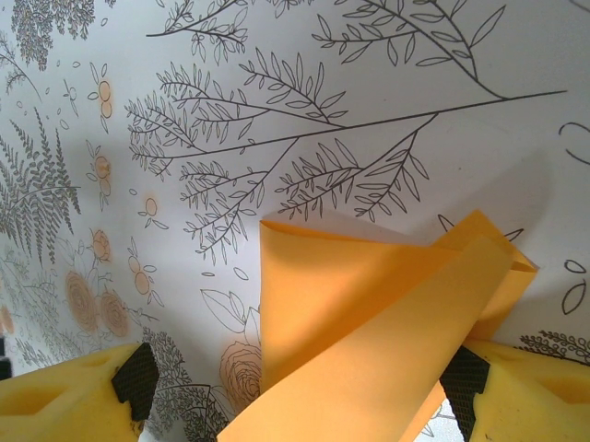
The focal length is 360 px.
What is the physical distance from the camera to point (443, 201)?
8.7 cm

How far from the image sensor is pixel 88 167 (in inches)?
7.35

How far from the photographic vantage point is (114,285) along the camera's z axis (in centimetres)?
19.4

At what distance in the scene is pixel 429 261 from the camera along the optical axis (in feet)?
0.296

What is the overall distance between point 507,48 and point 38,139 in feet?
0.815

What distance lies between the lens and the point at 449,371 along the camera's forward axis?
92 mm

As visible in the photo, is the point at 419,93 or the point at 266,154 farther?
the point at 266,154

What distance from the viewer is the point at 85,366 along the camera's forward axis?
7.5 cm

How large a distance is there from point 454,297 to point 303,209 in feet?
0.163

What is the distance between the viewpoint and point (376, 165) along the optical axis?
3.75 inches

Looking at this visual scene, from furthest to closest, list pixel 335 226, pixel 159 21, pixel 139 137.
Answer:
pixel 139 137 → pixel 159 21 → pixel 335 226

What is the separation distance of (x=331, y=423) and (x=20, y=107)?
0.840 feet

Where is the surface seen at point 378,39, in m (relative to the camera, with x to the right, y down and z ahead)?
(0.020, -0.045, 0.089)

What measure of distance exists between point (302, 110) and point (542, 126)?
2.36 inches

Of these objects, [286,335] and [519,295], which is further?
[286,335]

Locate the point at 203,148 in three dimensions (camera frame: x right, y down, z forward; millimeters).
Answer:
(-35, -27, 133)

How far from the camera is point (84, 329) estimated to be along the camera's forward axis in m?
0.230

